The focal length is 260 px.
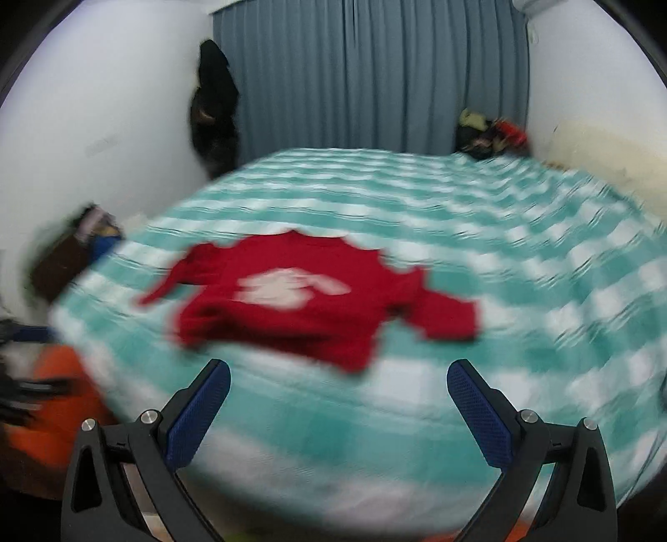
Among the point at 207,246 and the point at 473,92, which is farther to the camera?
the point at 473,92

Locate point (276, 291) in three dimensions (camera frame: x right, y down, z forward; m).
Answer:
(-0.110, 0.008, 0.455)

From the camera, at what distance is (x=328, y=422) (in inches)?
10.61

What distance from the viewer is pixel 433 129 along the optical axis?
6.054 ft

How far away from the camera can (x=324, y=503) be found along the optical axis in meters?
0.217

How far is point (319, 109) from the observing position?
2.046m

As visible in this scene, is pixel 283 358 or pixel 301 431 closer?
pixel 301 431

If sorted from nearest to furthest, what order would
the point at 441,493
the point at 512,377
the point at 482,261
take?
the point at 441,493, the point at 512,377, the point at 482,261

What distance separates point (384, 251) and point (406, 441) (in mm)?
404

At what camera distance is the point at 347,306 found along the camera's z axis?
1.378 ft

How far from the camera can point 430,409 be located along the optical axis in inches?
10.95

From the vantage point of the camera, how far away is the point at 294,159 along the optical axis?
134.9 cm

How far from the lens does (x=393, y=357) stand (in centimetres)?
34.6

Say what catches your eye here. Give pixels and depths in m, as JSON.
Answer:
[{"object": "bedspread", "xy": [520, 333], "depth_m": 0.359}]

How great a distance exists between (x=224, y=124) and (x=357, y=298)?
252.2cm

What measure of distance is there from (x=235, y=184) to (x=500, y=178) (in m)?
1.294

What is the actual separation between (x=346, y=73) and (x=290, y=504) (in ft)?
8.893

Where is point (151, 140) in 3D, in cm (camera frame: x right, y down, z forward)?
(-165.8, -130.0, 155.0)
